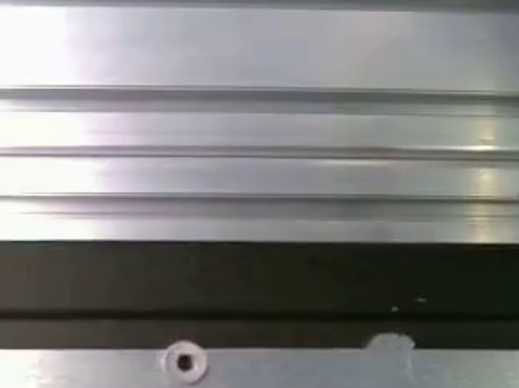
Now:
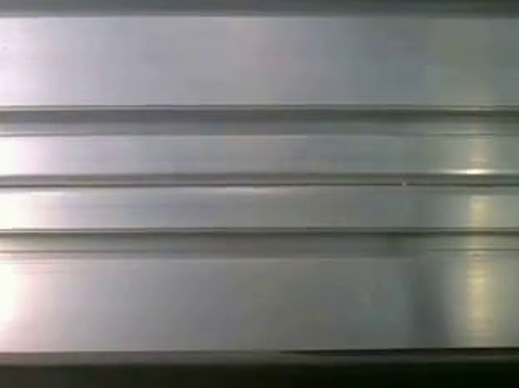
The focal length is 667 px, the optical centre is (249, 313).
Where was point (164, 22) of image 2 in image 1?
[353, 15]
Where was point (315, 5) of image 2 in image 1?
[482, 3]
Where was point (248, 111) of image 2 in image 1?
[425, 94]
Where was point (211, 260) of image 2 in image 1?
[386, 222]
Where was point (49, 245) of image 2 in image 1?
[248, 206]
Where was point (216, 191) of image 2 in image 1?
[394, 163]
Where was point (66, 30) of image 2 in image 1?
[268, 20]
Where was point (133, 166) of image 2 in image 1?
[324, 140]
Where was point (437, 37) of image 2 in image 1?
out of view
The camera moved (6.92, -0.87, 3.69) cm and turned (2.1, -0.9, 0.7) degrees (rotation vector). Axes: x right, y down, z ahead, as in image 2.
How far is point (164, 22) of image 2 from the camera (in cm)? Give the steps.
In image 1: (353, 15)
Lens distortion: small
With the camera's turn undone = (353, 15) rotated by (-2.1, 0.9, -0.7) degrees = (359, 42)
Disparity in x = 359 - 164 = 195 px
Pixels from centre = 359 - 249 = 110 px
Depth = (focal length * move right - pixels from centre * move ahead) / disparity = (667 * 6.92 - 110 * 3.69) / 195 = (4615.64 - 405.9) / 195 = 4209.74 / 195 = 21.6 cm
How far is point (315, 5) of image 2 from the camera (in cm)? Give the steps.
In image 1: (482, 3)
Lens distortion: small
With the camera's turn undone = (482, 3) rotated by (-2.1, 0.9, -0.7) degrees = (486, 28)
Disparity in x = 486 - 315 = 171 px
Pixels from centre = 486 - 249 = 237 px
Depth = (focal length * move right - pixels from centre * move ahead) / disparity = (667 * 6.92 - 237 * 3.69) / 171 = (4615.64 - 874.53) / 171 = 3741.11 / 171 = 21.9 cm
